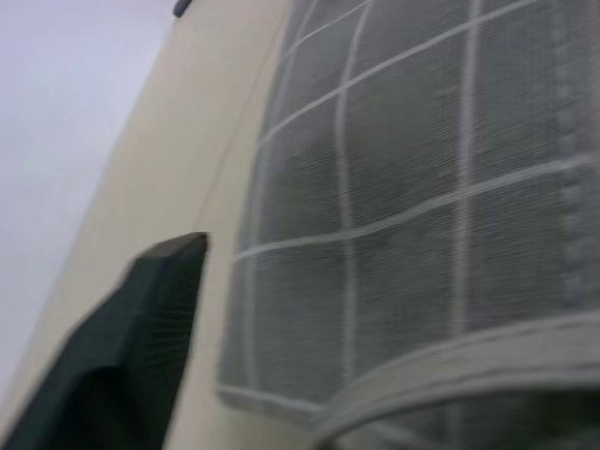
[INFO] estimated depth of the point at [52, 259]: 48 centimeters
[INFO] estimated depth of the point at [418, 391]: 6 centimeters
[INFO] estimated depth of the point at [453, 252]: 9 centimeters
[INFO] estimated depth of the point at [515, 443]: 6 centimeters
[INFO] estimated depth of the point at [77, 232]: 50 centimeters
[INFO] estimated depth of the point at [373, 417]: 7 centimeters
